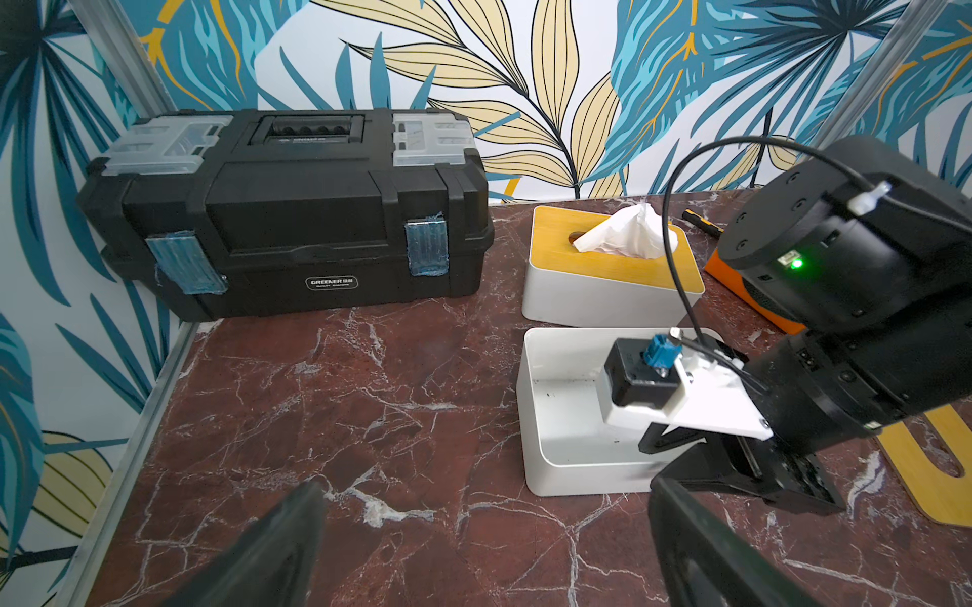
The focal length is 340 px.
Along the line the hand is pointing, how far ahead of the fingertips does the toolbox at (261, 213) lie? Round it. Don't use digits. -> Twenty-eight centimetres
What's the along-axis gap between the gripper tips and the tissue box at (585, 289)? Round it. Don't use digits. -> Thirty-two centimetres
Where does the toolbox at (261, 213) sit laterally compared with the fingertips? Round it. Don't use digits. -> Left: twenty-three centimetres
Would a move to the left bring the gripper in line with the tissue box at (585, 289)? Return a boolean. -> False
